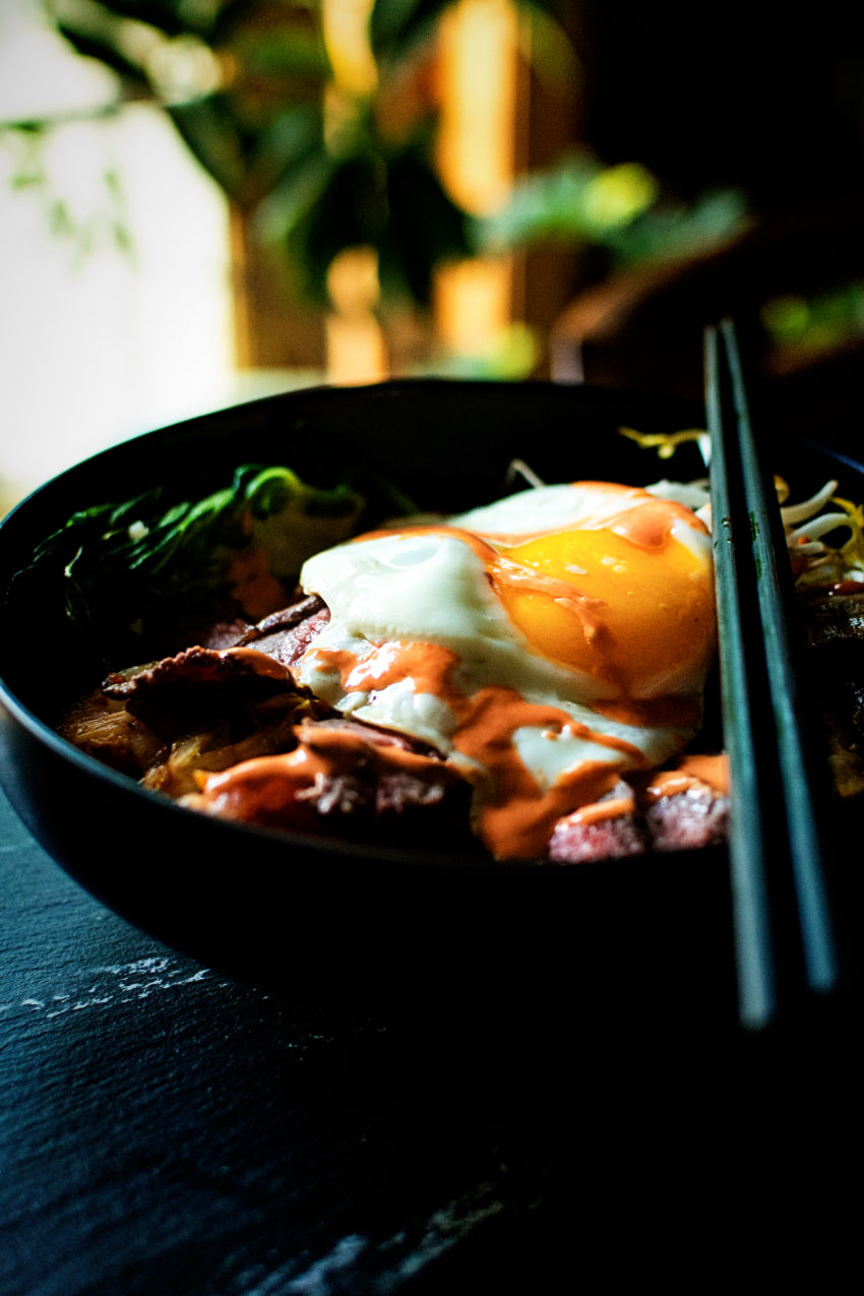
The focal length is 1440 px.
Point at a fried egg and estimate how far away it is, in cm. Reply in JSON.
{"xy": [525, 645], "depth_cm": 36.6}
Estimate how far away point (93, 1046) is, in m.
0.32
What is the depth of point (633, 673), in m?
0.37
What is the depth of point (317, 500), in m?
0.47
